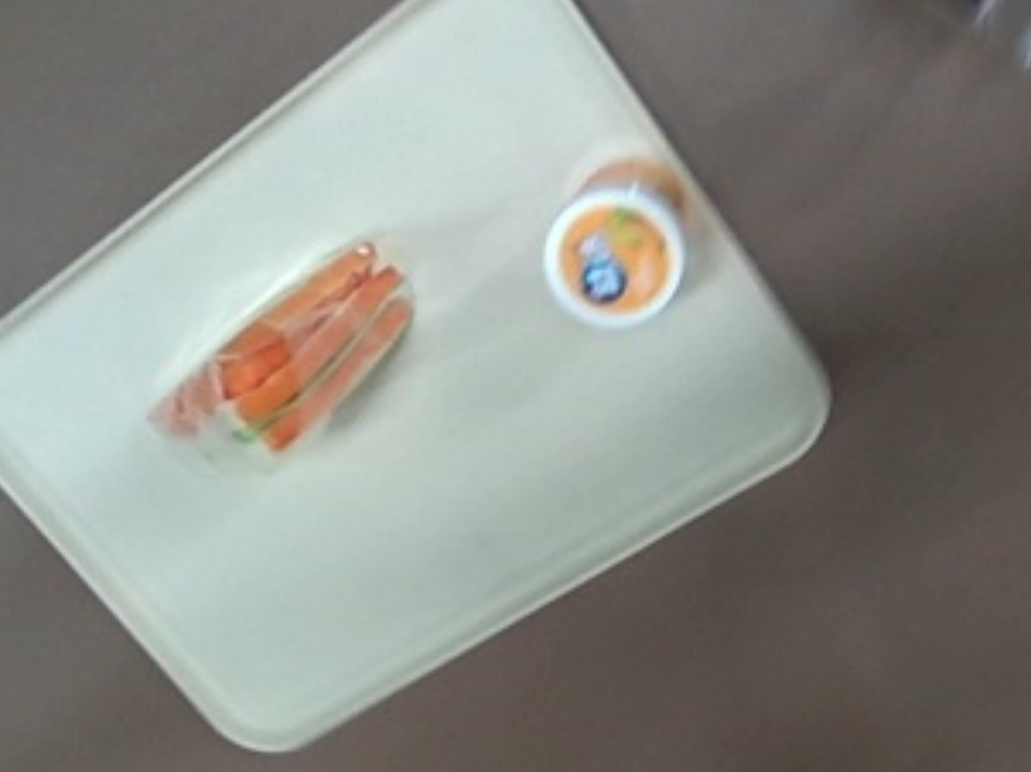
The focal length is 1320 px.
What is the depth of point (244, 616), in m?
0.695
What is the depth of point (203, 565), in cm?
68.5
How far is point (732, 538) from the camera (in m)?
0.646
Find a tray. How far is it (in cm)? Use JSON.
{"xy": [520, 449], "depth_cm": 63.9}
